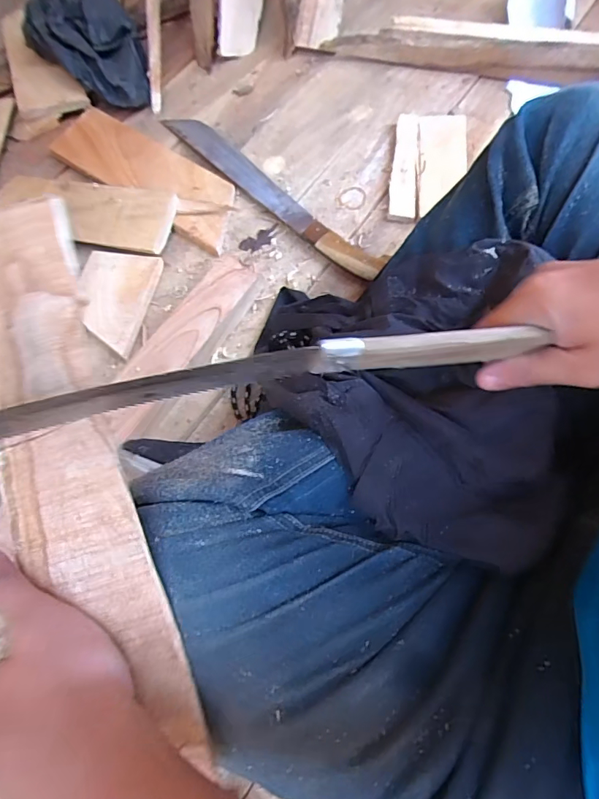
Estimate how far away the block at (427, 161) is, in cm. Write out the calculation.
Edge pixels: (415, 114), (415, 221)
True span: about 14.3 cm
Span in pixels = 221 - 114 = 107 px
Focal length: about 460 px
Distance = focal length * true span / span in pixels = 460 * 14.3 / 107 = 61.5 cm
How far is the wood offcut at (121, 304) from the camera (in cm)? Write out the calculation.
Edge pixels: (158, 256), (119, 357)
True span: about 13.2 cm
Span in pixels = sqrt((158 - 119)^2 + (357 - 256)^2) = 108 px
Distance = focal length * true span / span in pixels = 460 * 13.2 / 108 = 56.2 cm
